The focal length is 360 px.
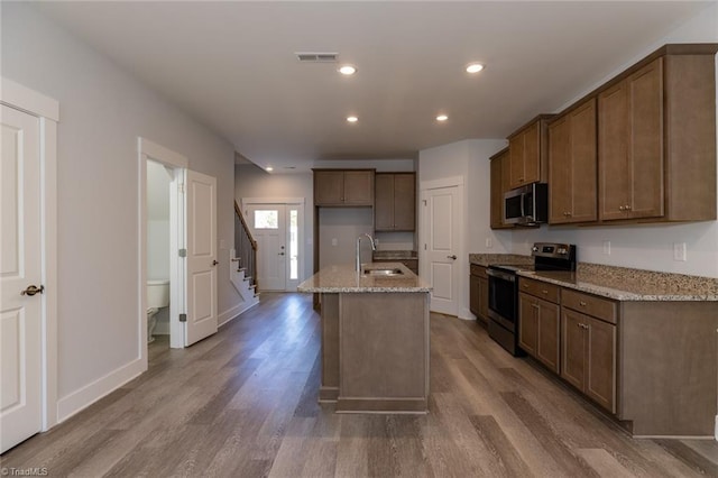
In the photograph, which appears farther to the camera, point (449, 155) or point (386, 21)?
point (449, 155)

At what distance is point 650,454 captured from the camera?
2.06 m

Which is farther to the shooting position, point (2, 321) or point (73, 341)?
point (73, 341)

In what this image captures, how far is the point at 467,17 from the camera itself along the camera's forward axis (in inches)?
91.4

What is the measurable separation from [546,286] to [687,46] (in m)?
1.84

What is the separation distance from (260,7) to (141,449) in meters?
2.73

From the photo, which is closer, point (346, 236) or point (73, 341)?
point (73, 341)

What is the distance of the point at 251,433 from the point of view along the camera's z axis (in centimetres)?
229

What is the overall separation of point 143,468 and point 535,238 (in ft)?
14.6

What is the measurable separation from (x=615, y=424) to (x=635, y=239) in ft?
4.59

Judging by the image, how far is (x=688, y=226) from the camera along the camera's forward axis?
2.39 meters

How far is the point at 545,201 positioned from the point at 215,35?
3256 millimetres

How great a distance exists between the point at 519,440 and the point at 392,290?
118 centimetres

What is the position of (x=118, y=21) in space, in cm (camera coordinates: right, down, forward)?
(-157, -142, 238)

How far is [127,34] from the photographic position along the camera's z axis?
2.52 m

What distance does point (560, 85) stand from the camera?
3.41 meters

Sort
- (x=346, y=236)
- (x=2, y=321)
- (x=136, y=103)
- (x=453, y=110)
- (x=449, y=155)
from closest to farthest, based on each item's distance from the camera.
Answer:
1. (x=2, y=321)
2. (x=136, y=103)
3. (x=453, y=110)
4. (x=449, y=155)
5. (x=346, y=236)

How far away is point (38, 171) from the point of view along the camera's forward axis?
228 centimetres

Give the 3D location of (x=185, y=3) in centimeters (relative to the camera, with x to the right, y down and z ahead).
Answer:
(-104, -141, 219)

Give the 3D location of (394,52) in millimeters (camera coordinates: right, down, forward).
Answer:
(268, -1417, 2762)

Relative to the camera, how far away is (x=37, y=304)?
2264 mm

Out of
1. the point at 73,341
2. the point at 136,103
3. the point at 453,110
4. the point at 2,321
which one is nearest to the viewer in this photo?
the point at 2,321

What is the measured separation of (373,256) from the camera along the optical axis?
630 centimetres
